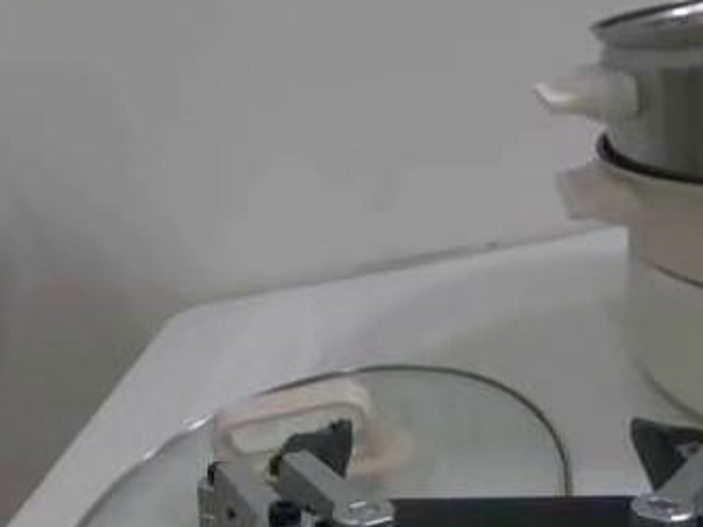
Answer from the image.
The z-distance from the camera to point x=176, y=250 is 74.4 centimetres.
The z-distance from the camera to point x=164, y=240 is 74.2 centimetres.
The z-distance from the camera to point x=579, y=136 is 66.7 centimetres.
The z-distance from the camera to point x=1, y=333 is 79.1 centimetres.
The z-distance from the camera to point x=272, y=64 is 67.1 centimetres.
The z-distance from the camera to point x=538, y=170 is 68.2 centimetres.
The range from the camera to point x=570, y=189 is 39.8 centimetres.
Point x=164, y=240 lies at a distance from point x=538, y=170 of about 38.6 centimetres.
